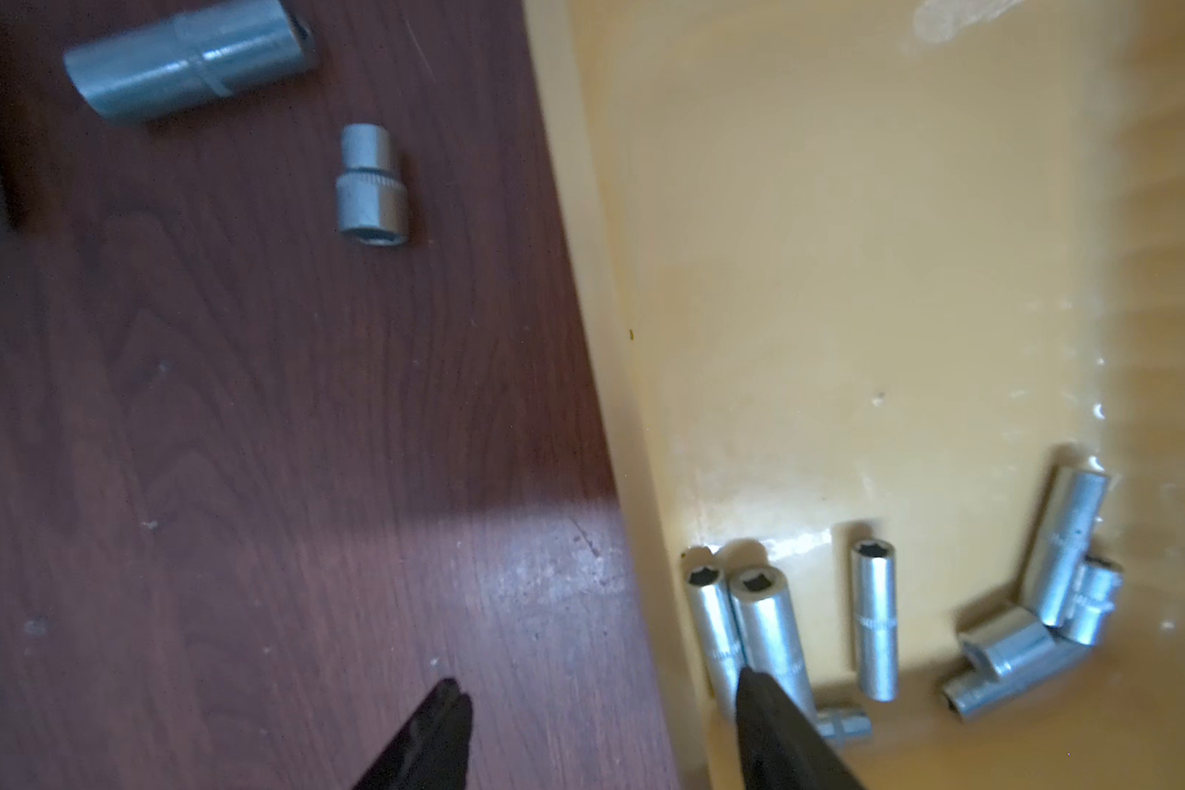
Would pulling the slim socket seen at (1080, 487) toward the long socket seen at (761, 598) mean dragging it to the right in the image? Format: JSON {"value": "no"}
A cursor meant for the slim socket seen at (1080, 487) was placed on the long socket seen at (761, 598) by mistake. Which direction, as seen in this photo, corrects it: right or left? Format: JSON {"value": "right"}
